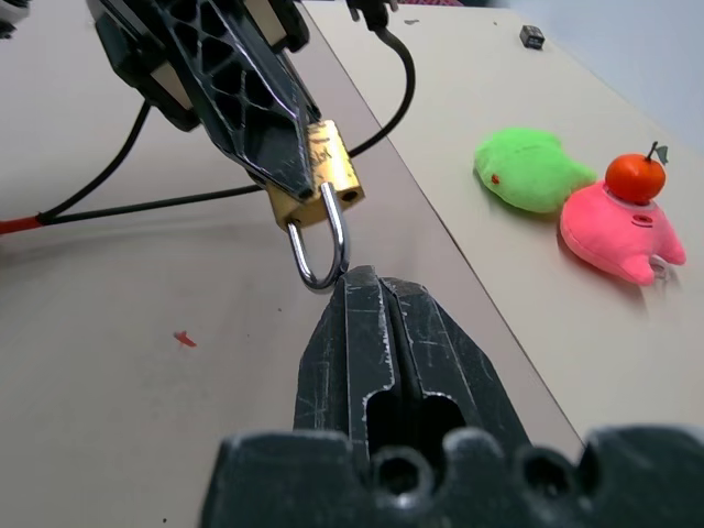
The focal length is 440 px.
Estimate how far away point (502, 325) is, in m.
0.310
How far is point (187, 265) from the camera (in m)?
0.292
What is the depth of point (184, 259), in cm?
29.5
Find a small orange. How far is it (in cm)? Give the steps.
Pixel: (637, 177)
Edges: (616, 157), (655, 196)
Apparent size = √((655 − 616)² + (196 − 157)²) = 55 px
Physical size ≈ 4.2 cm
Distance from the camera = focal length × physical size ÷ apparent size = 440 × 4.2 ÷ 55 = 33.6 cm
